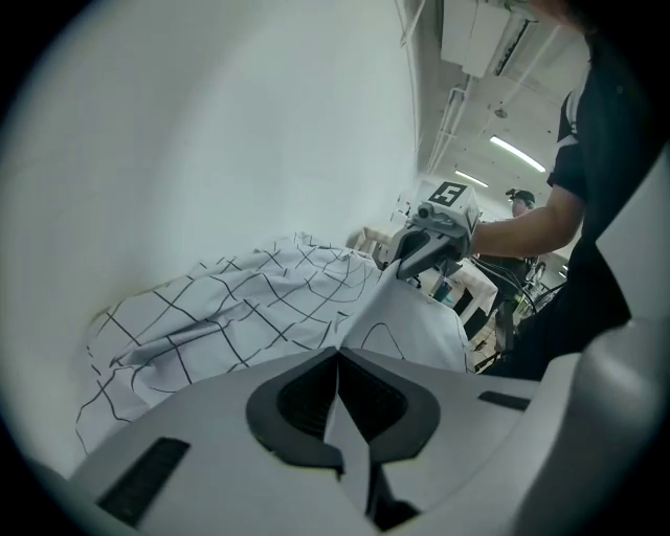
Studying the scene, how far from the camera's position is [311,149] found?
43.7cm

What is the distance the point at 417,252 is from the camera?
21.1cm

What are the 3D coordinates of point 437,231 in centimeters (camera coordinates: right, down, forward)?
(16.3, -5.9, 22.3)

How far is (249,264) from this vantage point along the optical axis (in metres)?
0.32

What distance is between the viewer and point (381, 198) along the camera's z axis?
1.53 meters

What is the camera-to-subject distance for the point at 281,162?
36.3 cm

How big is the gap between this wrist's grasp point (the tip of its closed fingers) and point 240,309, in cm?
19.6

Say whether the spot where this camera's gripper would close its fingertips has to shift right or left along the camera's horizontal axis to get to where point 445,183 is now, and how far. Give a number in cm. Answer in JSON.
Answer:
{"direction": "right", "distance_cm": 18.3}

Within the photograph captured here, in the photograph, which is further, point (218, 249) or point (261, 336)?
point (218, 249)

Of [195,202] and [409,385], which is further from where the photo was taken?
[195,202]

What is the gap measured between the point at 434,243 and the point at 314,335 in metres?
0.23

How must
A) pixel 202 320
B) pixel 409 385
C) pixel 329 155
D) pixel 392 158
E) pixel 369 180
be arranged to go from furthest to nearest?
pixel 392 158 → pixel 369 180 → pixel 329 155 → pixel 202 320 → pixel 409 385

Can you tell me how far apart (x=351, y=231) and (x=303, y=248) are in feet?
2.46

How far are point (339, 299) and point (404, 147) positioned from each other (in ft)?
7.03

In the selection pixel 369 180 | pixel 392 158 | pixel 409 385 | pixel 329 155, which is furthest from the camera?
pixel 392 158

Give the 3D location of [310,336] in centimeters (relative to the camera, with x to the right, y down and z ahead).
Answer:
(-3.9, 10.7, 23.7)

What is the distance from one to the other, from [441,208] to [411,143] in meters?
2.66

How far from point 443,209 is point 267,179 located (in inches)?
15.53

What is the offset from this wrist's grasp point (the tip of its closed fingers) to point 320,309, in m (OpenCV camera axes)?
(-0.035, 0.026, 0.193)

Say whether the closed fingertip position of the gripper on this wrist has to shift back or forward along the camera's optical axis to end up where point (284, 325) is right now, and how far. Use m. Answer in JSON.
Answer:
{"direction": "forward", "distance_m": 0.130}

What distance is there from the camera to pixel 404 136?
1359 millimetres

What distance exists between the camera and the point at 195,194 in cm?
21.0

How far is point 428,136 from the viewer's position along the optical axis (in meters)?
2.71

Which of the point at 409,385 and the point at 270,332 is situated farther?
the point at 270,332

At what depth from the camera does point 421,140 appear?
104.22 inches

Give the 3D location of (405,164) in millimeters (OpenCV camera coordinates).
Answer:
(1071, -1581, 2015)

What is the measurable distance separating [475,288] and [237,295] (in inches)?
48.79
